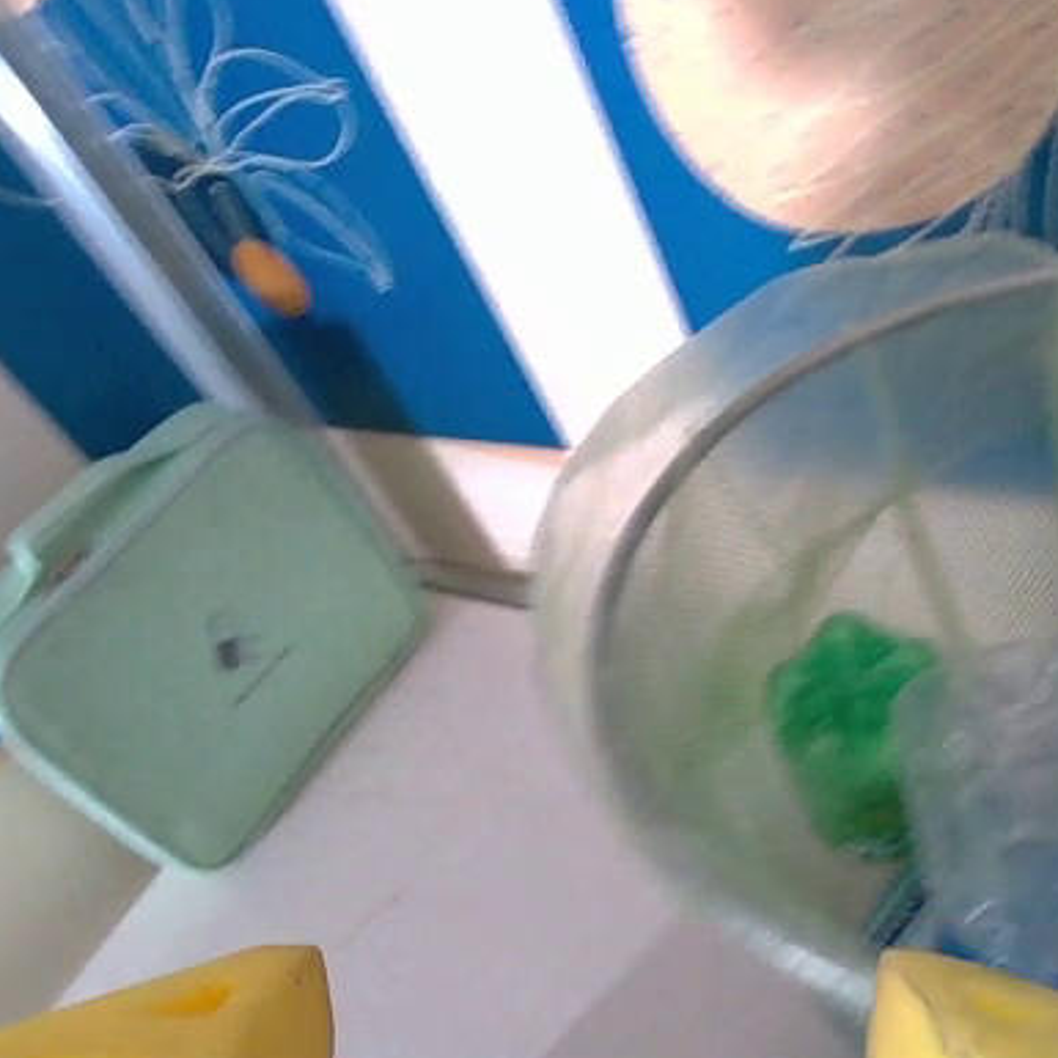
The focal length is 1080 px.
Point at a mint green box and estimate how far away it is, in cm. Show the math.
Pixel: (196, 614)
Endpoints: (55, 789), (322, 454)
Size in pixels = √((322 − 55)² + (789 − 454)²) = 428 px
True size ≈ 26.2 cm
Distance = focal length × true size ÷ size in pixels = 1080 × 26.2 ÷ 428 = 66.1 cm
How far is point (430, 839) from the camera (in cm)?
68.3
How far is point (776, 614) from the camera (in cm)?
40.3
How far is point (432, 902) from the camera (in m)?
0.648
